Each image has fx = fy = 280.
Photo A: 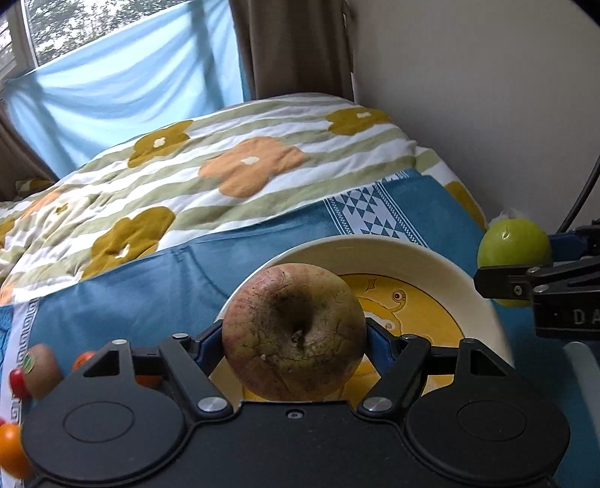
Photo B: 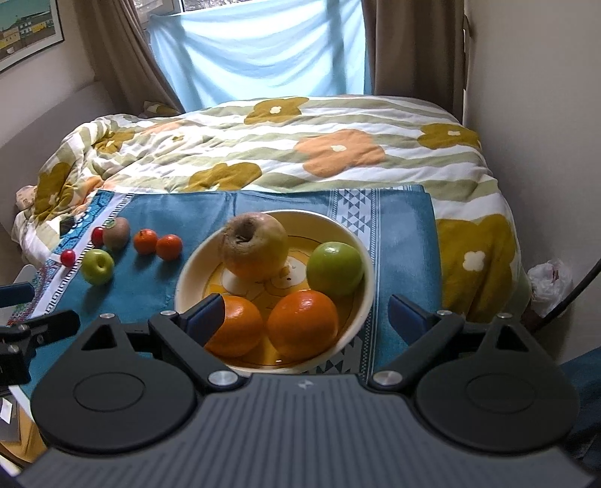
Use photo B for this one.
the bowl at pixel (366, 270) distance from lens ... 26.1 cm
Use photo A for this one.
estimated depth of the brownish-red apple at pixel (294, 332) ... 12.2 cm
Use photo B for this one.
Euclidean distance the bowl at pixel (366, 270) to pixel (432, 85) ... 135.8 cm
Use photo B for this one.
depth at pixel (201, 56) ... 139.2 cm
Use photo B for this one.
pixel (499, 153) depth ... 87.2 cm
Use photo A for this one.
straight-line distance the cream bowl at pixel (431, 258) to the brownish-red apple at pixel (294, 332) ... 13.2 cm
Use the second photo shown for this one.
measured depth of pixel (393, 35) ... 104.8 cm
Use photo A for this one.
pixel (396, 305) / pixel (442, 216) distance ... 12.2 cm
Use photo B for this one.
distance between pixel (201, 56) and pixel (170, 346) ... 181.9 cm
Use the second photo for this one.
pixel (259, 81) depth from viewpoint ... 148.4 cm
